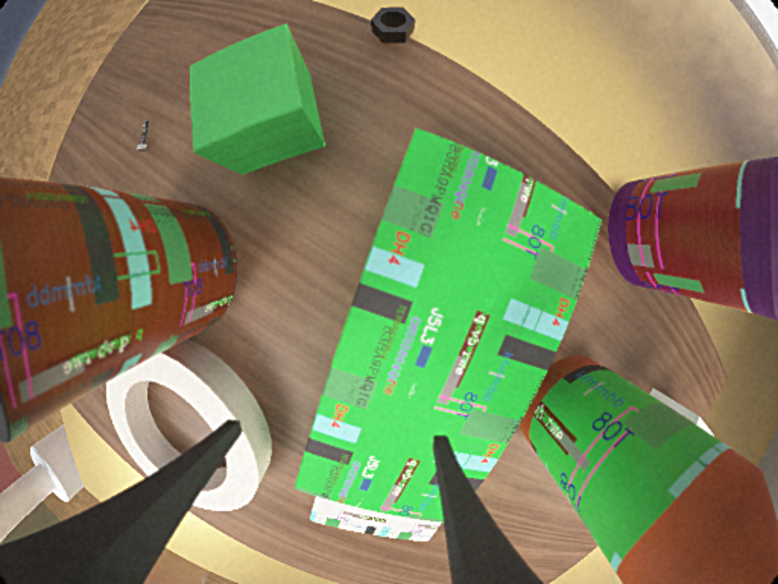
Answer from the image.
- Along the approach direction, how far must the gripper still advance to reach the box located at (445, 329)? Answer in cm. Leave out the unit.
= 3
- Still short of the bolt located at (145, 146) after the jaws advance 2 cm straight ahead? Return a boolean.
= True
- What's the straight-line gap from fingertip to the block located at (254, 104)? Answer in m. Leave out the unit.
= 0.11
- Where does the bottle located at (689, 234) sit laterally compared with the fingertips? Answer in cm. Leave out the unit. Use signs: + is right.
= +14
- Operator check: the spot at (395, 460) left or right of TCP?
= right
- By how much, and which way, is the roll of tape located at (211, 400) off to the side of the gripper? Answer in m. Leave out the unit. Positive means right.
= -0.07
